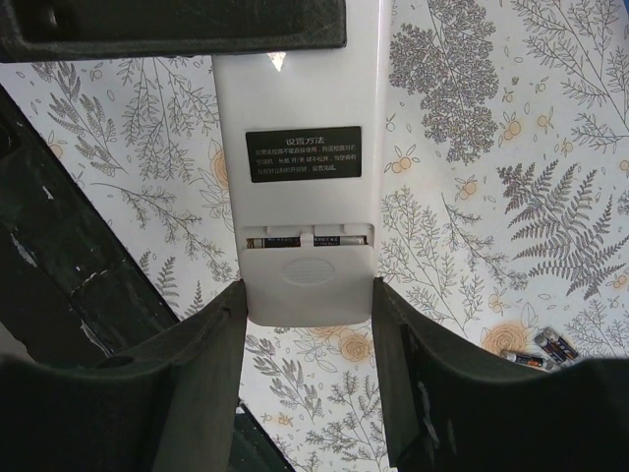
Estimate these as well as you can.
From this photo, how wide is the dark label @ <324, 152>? 1.6 cm.
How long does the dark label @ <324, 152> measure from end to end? 3.6 cm.
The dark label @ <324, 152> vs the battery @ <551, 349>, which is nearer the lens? The dark label.
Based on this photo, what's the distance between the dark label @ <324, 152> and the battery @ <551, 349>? 34.5 cm.
